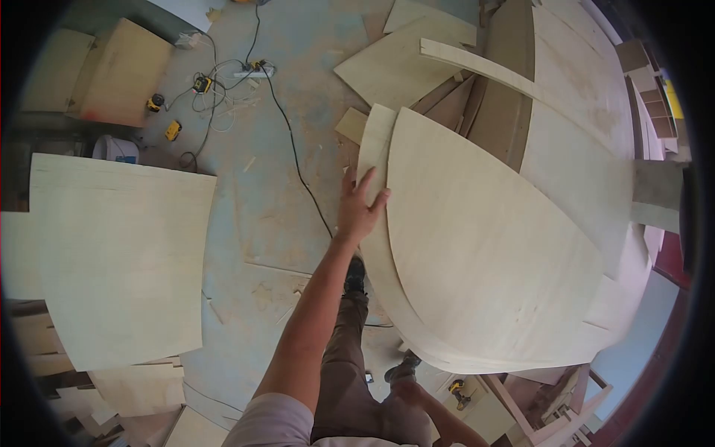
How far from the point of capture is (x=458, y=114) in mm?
955

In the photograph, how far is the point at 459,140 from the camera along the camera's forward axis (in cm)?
47.6

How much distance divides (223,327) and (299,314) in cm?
121.0

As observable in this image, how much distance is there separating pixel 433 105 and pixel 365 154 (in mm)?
710

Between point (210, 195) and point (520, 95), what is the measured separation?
149.2 centimetres

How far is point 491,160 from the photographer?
18.75 inches

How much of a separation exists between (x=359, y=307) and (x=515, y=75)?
1.065m

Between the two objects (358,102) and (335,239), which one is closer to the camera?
(335,239)

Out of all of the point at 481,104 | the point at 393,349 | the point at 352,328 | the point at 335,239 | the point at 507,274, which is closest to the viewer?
the point at 335,239

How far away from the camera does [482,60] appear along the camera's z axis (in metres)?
0.471

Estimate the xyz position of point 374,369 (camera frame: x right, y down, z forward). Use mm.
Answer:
(167, 906, 1182)

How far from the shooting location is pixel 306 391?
0.871ft

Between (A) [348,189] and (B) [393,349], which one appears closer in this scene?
(A) [348,189]

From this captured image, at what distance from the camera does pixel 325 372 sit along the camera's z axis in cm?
51.5

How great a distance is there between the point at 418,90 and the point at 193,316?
1.855 meters

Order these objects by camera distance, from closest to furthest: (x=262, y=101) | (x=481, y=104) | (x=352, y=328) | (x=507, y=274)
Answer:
(x=507, y=274)
(x=352, y=328)
(x=481, y=104)
(x=262, y=101)

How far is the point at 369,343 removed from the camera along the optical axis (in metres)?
1.182

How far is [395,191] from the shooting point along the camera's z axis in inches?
19.58

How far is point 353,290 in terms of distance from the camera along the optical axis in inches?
41.58

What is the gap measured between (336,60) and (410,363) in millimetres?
1664

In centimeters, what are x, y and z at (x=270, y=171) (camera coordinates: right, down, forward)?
(-36.8, -23.7, 103.6)

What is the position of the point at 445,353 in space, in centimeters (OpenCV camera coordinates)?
(29.6, 40.2, 56.4)
